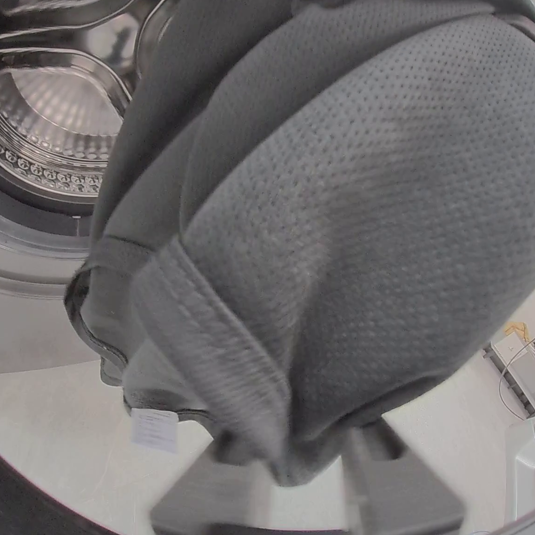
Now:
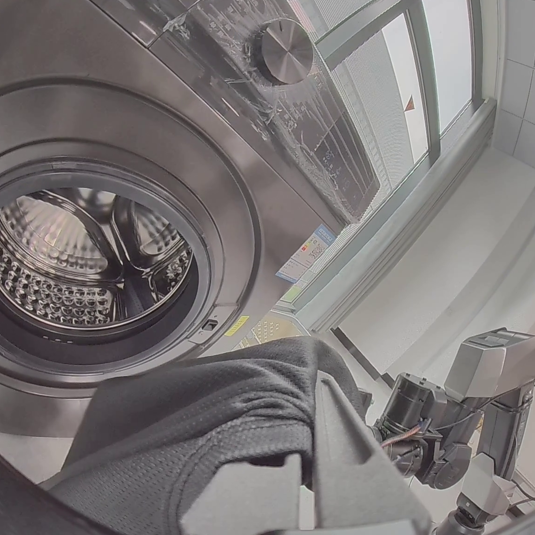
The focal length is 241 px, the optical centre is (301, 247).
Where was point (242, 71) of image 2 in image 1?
out of view
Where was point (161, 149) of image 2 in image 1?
out of view
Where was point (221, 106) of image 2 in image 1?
out of view
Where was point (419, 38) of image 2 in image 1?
out of view
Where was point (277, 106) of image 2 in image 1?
out of view
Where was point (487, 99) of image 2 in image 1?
out of view
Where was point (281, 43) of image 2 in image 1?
out of view
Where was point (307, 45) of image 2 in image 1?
out of view
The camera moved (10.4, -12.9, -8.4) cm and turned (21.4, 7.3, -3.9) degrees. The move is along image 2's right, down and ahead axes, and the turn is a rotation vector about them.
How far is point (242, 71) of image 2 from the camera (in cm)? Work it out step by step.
Same point in image 1: out of view, so can't triangulate
Depth ≈ 17.2 cm
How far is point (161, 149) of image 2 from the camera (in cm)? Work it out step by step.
Same point in image 1: out of view, so can't triangulate
Depth ≈ 18.9 cm
